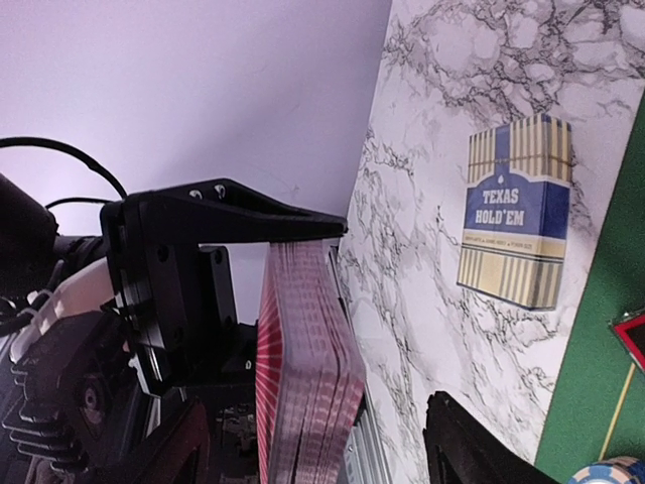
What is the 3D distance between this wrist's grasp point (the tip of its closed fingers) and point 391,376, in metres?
0.24

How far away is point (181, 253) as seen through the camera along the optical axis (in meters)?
0.15

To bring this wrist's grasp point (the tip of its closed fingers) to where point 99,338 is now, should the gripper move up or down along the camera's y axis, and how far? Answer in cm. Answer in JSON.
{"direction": "up", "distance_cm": 2.0}

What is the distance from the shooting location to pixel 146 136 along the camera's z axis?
19.18 inches

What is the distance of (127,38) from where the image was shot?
0.40 metres

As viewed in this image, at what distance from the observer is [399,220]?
1.105ft

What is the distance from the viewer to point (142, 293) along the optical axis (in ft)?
0.44

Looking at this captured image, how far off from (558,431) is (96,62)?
0.64 metres

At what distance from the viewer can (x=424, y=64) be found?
29.2 cm

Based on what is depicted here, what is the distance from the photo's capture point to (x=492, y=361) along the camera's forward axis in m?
0.17

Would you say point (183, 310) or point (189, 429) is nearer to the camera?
point (189, 429)

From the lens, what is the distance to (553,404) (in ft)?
0.40

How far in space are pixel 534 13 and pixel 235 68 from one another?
407 mm

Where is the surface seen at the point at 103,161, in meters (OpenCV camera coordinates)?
(-0.352, -0.129, 0.496)

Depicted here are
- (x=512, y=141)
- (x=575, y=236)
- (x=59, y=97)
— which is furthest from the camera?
(x=59, y=97)

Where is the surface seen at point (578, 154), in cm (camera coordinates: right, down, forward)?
(12.2, -3.9, 12.5)

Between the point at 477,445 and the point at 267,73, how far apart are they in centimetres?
50.0

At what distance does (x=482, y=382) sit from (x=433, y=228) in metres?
0.13

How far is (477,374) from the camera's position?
0.614ft

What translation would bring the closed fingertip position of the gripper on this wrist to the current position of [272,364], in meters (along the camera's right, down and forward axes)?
(-0.011, -0.022, -0.014)

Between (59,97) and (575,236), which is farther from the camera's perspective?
(59,97)

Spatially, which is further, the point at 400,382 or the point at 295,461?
the point at 400,382

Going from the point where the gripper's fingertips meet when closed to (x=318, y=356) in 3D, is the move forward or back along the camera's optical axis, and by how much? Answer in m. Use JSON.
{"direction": "back", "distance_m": 0.025}

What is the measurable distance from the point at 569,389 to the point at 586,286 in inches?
1.81

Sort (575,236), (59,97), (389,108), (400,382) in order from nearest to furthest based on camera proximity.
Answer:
(575,236), (400,382), (389,108), (59,97)

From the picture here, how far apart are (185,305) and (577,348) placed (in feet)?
0.59

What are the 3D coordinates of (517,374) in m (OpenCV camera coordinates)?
(0.107, 0.071, 0.153)
